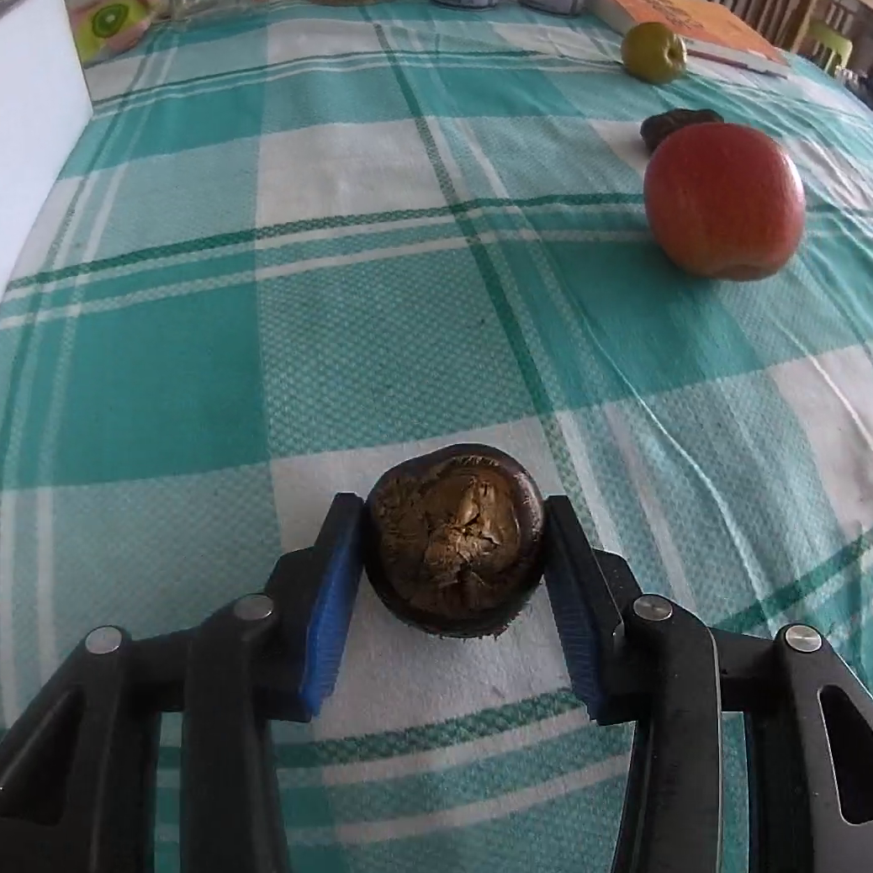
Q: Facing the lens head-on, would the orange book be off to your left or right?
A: left
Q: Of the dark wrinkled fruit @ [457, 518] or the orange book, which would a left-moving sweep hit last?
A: the dark wrinkled fruit
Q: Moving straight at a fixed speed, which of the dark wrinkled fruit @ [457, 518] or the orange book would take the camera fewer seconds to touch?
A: the dark wrinkled fruit
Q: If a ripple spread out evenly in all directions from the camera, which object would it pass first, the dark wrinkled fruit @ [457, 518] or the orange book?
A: the dark wrinkled fruit
